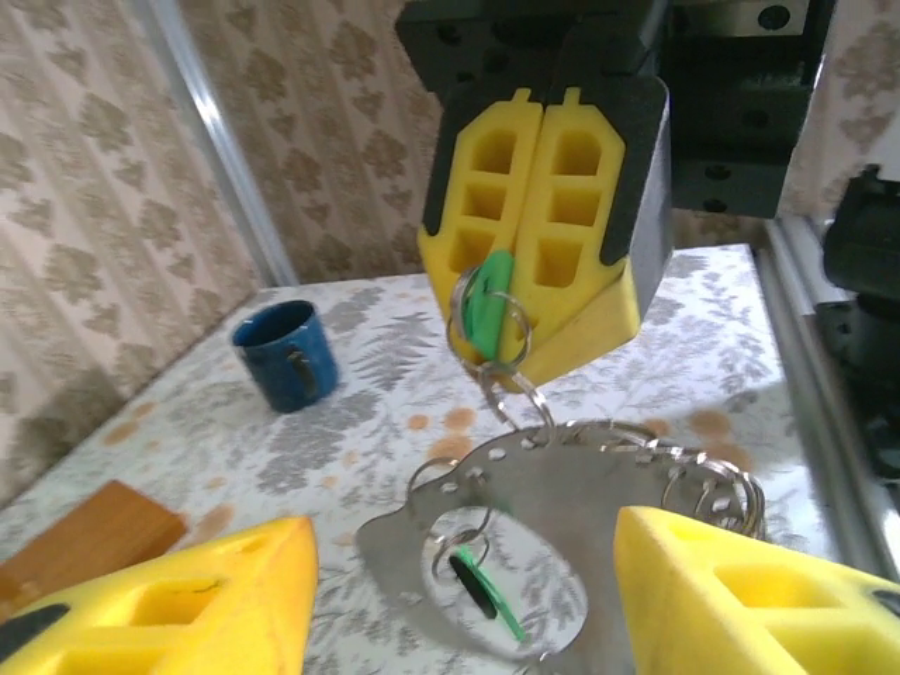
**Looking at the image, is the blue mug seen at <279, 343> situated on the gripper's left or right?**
left

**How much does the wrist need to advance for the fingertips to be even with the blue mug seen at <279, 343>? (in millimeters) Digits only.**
386

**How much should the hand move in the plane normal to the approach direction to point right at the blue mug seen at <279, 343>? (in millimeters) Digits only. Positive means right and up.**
(-167, -155)

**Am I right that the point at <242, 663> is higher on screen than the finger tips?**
no

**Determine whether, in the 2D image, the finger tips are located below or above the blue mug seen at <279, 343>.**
below

